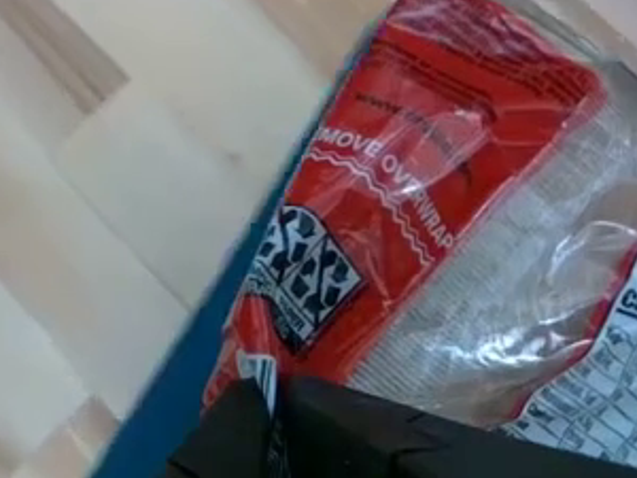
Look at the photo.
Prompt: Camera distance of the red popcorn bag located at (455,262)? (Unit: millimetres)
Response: 120 mm

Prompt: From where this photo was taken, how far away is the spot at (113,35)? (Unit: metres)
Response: 0.246 m

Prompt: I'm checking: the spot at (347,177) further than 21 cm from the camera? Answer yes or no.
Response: no

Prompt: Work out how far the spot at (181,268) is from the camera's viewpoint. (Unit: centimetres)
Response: 22.3 cm

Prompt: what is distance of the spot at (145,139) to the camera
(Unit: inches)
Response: 9.2 in

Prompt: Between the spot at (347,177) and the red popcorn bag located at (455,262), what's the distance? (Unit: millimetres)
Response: 23 mm

